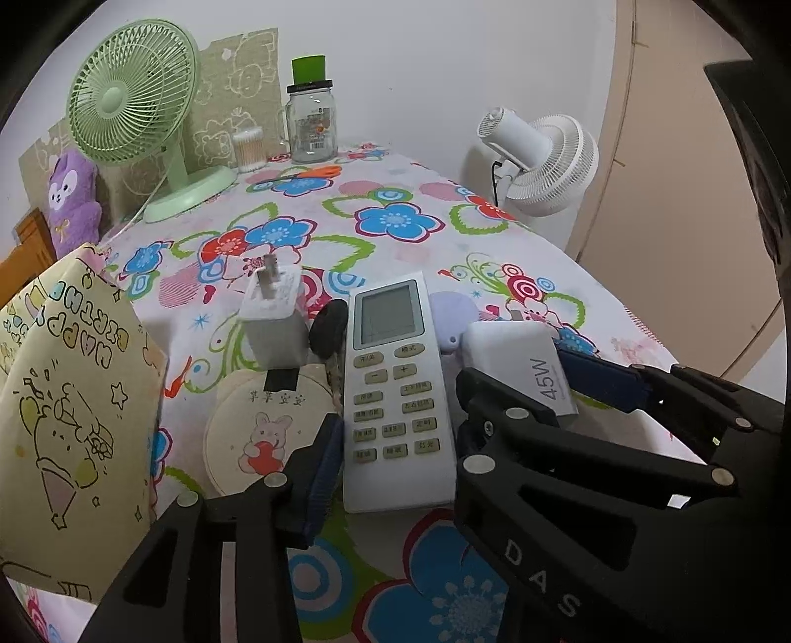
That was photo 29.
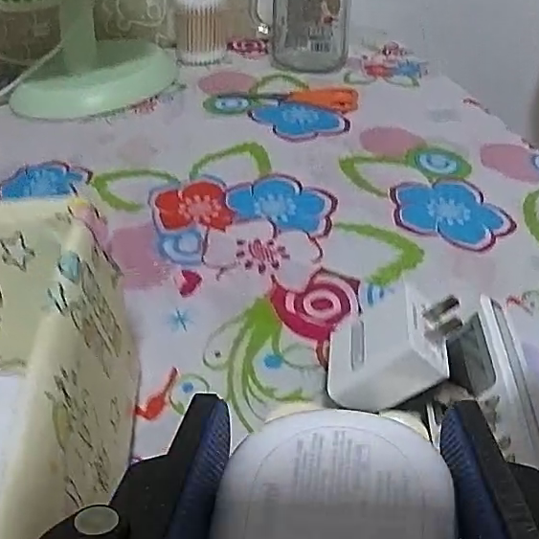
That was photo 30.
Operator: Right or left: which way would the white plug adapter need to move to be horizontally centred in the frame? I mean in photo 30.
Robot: Left.
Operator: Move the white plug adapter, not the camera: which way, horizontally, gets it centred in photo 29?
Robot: Right.
